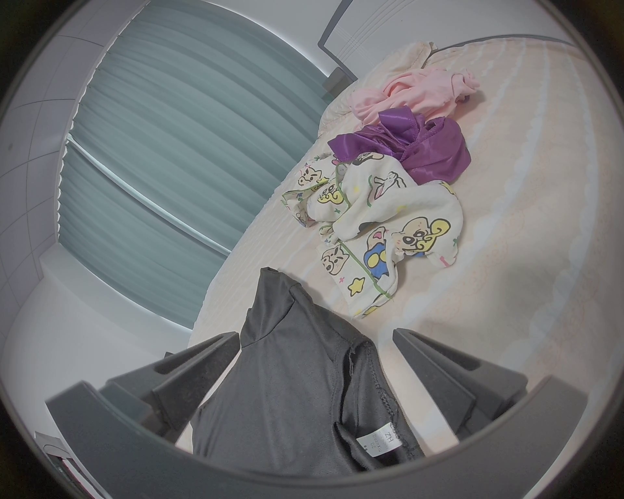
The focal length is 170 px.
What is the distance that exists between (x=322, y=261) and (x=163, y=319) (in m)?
2.712

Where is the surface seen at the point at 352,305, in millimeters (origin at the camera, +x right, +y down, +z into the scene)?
(39, 54, 157)

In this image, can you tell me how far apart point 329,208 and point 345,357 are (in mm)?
159

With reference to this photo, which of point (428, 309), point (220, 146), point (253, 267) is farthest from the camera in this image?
point (220, 146)

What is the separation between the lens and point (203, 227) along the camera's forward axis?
1.397 m

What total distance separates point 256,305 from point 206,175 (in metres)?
1.384

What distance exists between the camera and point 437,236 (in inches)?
4.25

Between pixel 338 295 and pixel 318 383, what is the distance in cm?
9.8

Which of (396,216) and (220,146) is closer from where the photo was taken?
(396,216)

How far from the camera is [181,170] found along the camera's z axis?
3.631 ft

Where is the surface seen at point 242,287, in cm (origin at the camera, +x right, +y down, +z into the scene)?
(-22.5, 12.2, 51.5)

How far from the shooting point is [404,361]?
0.103 meters

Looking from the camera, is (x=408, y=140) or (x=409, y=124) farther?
(x=408, y=140)

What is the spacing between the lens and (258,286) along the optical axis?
323 millimetres

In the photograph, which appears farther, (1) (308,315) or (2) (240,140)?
(2) (240,140)

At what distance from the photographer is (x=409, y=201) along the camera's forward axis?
12.1 cm

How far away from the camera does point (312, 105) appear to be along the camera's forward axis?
1139 mm

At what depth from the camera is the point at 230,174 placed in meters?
1.247

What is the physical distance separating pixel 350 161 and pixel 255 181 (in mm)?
1316

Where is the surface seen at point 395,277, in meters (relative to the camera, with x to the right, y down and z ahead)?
(0.069, 0.023, 0.129)

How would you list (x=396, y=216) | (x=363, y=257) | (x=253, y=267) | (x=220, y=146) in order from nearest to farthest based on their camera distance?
(x=396, y=216), (x=363, y=257), (x=253, y=267), (x=220, y=146)

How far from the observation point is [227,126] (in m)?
1.051

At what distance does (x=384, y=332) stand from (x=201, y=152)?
1603 mm
